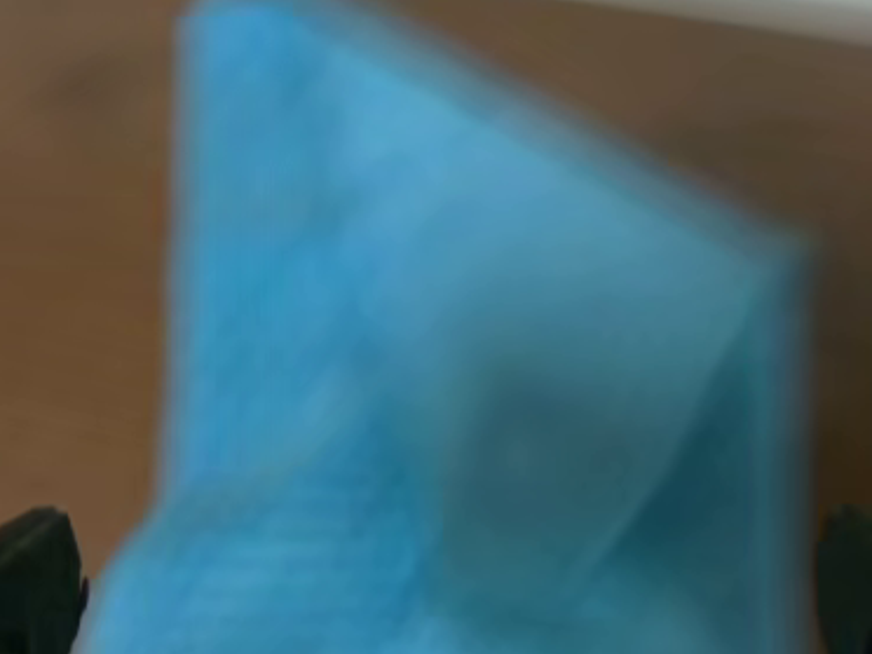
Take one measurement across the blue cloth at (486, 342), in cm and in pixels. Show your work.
True span ~ 20.3 cm
Edges: (169, 342), (798, 342)
Span in the image = 798 - 169 = 629 px
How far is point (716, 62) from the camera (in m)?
0.295
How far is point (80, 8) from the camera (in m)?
0.311
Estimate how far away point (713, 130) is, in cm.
28.1
